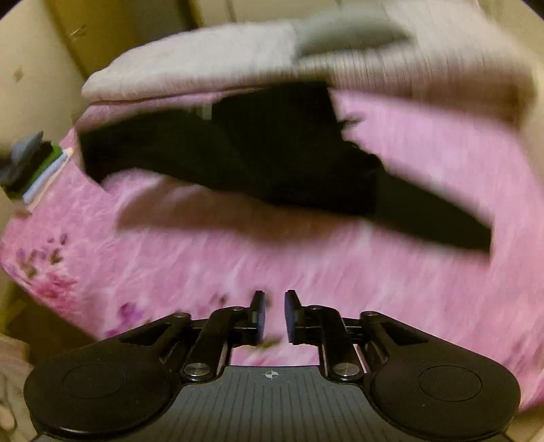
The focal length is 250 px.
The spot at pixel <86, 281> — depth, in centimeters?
Roughly 50.8 centimeters.
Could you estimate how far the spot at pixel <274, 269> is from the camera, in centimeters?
Looks like 46.9 centimeters.
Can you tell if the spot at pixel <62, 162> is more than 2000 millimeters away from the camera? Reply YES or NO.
NO
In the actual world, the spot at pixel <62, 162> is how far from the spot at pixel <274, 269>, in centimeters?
Around 105.7 centimeters, point to point.
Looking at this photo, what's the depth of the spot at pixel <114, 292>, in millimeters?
Depth: 482 millimeters.
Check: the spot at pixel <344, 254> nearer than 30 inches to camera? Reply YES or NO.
YES
